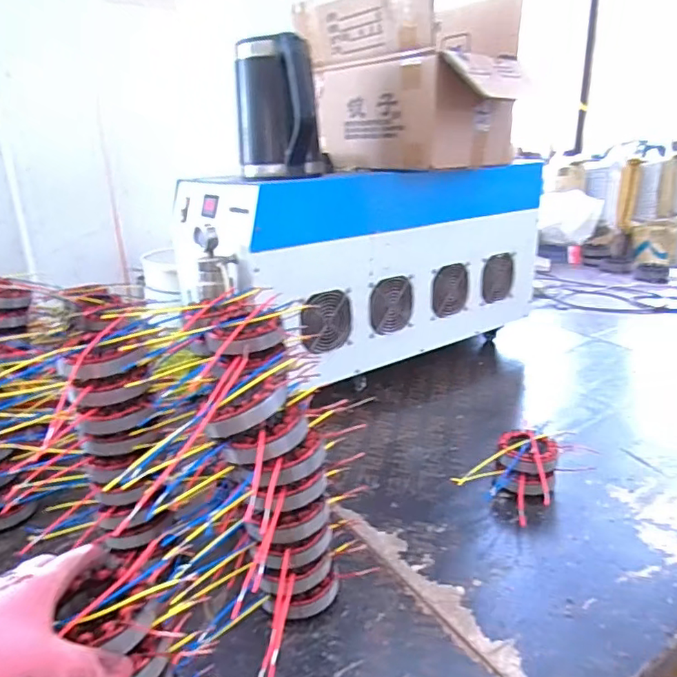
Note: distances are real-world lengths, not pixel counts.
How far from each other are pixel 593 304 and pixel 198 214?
3.725ft

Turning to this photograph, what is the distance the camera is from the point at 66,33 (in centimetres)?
137.6

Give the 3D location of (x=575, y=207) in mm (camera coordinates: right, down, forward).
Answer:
(942, -520, 2139)

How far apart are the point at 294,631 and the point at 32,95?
4.848 feet

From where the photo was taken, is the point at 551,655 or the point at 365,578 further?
the point at 365,578

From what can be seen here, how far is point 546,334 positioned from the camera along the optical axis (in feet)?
4.677

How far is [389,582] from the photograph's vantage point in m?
0.613

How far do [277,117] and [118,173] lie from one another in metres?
0.833

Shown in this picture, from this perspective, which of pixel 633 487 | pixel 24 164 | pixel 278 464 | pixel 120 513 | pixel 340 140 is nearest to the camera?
pixel 278 464

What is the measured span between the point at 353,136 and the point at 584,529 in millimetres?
781

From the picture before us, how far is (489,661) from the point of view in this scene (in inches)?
20.26

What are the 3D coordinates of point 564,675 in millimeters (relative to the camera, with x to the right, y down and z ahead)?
(210, 312, 498)

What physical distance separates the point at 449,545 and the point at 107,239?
132.3cm

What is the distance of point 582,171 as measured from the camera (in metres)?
2.384

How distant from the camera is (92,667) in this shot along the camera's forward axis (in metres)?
0.354

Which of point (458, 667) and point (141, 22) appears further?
point (141, 22)

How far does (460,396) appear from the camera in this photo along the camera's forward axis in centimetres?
108.7

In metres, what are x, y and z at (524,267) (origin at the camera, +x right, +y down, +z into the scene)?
(0.440, -0.167, 1.269)

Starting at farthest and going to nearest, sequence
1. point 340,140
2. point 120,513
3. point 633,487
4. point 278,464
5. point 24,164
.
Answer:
point 24,164 > point 340,140 > point 633,487 > point 120,513 > point 278,464

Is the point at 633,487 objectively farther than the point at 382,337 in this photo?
No

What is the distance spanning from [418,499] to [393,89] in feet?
2.243

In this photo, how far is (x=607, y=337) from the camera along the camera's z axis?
1378mm

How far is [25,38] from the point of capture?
4.435 feet
